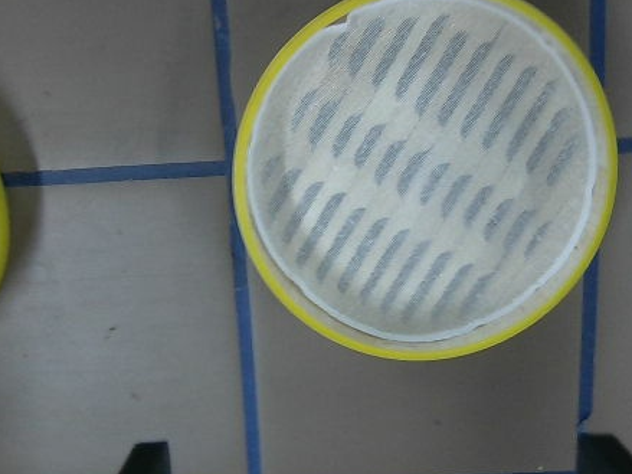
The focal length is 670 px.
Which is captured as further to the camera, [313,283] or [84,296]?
[84,296]

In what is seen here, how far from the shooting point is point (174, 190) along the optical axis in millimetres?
448

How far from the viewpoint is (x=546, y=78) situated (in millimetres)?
397

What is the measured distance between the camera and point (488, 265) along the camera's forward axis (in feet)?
1.40

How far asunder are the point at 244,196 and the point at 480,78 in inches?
6.25

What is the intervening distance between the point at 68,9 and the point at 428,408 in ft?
1.19

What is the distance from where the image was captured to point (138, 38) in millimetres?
426

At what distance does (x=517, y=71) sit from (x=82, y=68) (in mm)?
274

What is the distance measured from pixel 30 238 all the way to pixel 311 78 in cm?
22.2

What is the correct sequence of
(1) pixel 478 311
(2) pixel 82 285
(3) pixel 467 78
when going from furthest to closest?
(2) pixel 82 285, (1) pixel 478 311, (3) pixel 467 78

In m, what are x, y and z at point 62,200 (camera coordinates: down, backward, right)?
(-0.024, -0.452, -0.171)

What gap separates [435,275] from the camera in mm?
430

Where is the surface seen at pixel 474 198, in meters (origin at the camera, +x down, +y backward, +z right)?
(-0.024, -0.418, 0.099)

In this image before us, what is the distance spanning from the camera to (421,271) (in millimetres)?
429

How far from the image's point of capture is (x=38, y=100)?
0.44m

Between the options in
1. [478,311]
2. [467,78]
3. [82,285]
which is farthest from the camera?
[82,285]

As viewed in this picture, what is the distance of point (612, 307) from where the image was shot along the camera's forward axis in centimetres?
45.8

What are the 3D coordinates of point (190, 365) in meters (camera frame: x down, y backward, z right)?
(0.090, -0.477, -0.088)

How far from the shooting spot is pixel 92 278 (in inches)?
18.27

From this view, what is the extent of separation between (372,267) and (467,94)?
0.12 m

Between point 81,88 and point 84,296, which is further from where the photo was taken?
point 84,296

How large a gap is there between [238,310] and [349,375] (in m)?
0.09
